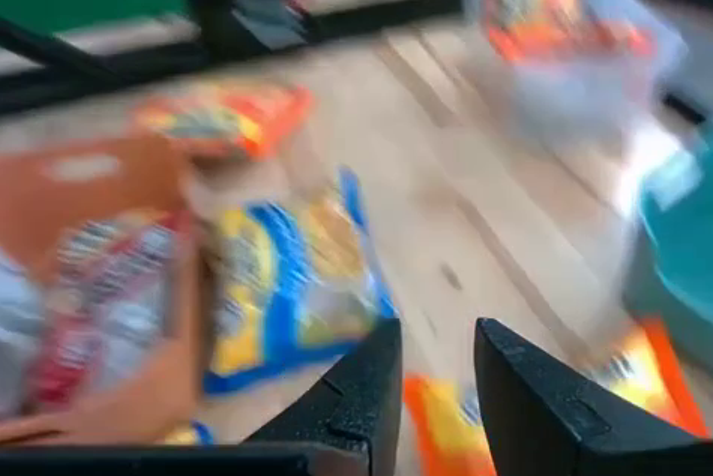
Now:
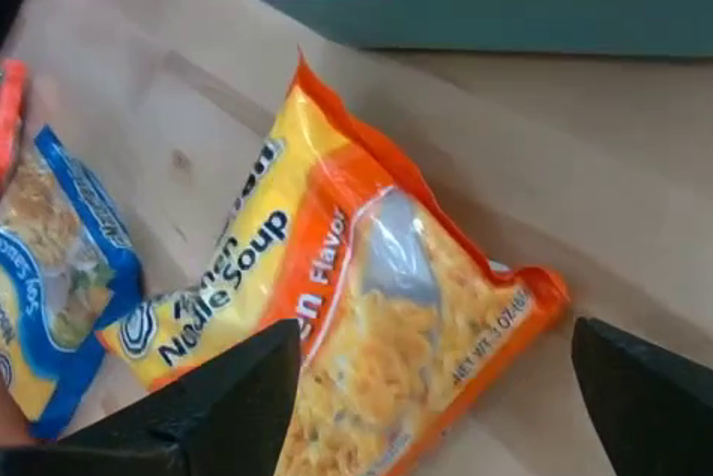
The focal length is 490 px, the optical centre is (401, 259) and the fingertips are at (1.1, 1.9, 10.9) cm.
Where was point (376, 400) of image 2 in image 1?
out of view
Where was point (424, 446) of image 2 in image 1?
out of view
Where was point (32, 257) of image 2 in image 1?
[307, 257]
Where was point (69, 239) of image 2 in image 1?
[355, 272]
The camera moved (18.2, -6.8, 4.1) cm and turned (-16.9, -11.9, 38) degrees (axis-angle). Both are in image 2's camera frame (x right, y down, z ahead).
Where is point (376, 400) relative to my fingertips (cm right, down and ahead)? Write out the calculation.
In image 1: out of view, so can't triangulate
Depth ≈ 13.5 cm
Right of the camera = (x - centre x) · depth / focal length = (376 - 401) · 13.5 / 490 = -0.7 cm
Down from the camera = (y - centre y) · depth / focal length = (400 - 259) · 13.5 / 490 = 3.9 cm
Offset = (right, down, depth) - fingertips = (-0.7, 3.9, 13.5) - (1.1, 1.9, 10.9) = (-1.8, 2.0, 2.6) cm
Would closing now pinch that exact spot? no
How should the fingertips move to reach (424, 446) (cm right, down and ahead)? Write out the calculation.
In image 1: out of view, so can't triangulate
Depth ≈ 13.7 cm
Right of the camera = (x - centre x) · depth / focal length = (424 - 401) · 13.7 / 490 = 0.6 cm
Down from the camera = (y - centre y) · depth / focal length = (446 - 259) · 13.7 / 490 = 5.2 cm
Offset = (right, down, depth) - fingertips = (0.6, 5.2, 13.7) - (1.1, 1.9, 10.9) = (-0.5, 3.3, 2.8) cm
Would closing now pinch that exact spot? no
